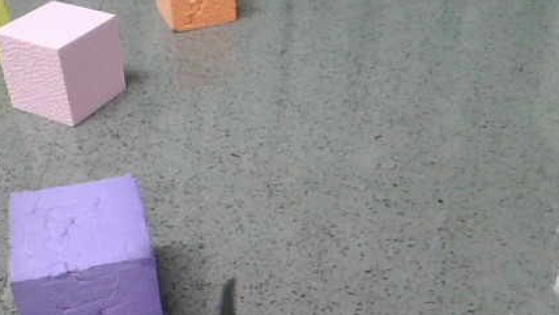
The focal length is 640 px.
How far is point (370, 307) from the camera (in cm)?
30.8
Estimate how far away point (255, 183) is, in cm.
39.1
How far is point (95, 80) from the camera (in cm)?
46.1
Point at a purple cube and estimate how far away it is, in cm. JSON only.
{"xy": [85, 282], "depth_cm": 26.2}
